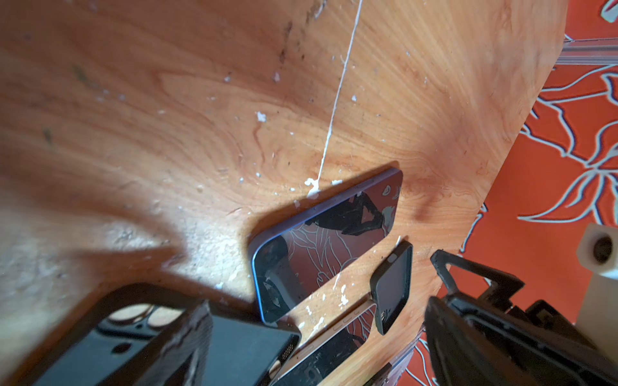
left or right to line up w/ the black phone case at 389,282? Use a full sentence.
Horizontally, the black phone case at 389,282 is offset from the gripper to the right.
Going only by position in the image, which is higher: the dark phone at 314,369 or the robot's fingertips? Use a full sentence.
The robot's fingertips are higher in the image.
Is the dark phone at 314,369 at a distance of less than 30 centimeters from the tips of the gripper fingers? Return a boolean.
true
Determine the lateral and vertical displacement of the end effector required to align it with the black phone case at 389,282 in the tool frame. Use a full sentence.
The in-plane displacement from the gripper axis to the black phone case at 389,282 amounts to 10.1 centimeters right and 14.4 centimeters down.
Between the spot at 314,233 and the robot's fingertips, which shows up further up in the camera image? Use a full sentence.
The spot at 314,233 is further up in the camera image.
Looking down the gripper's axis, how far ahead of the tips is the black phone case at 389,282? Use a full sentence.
The remaining forward travel before the fingers are even with the black phone case at 389,282 is 13.8 centimeters.
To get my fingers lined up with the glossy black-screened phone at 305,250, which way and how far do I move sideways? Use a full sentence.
Compared with the fingertips, the glossy black-screened phone at 305,250 sits off to the side by 0.4 centimeters left.
